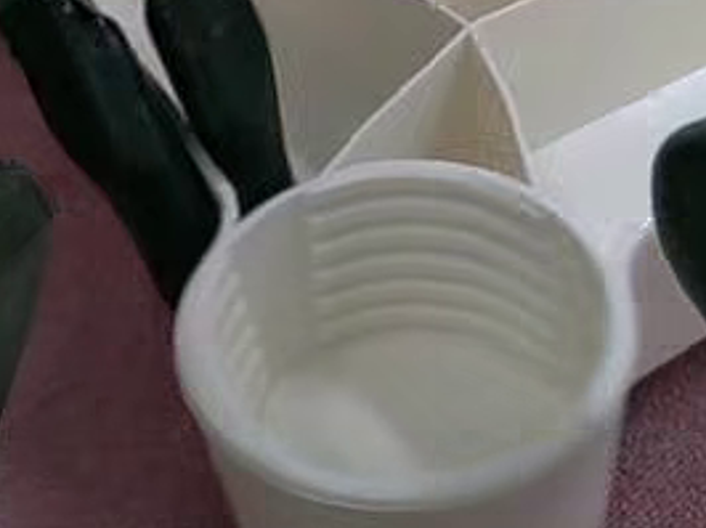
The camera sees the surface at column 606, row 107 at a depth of 0.20 metres.
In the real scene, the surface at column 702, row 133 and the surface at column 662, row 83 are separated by 0.11 metres, point to point.
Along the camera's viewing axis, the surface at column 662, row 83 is 0.20 metres out.
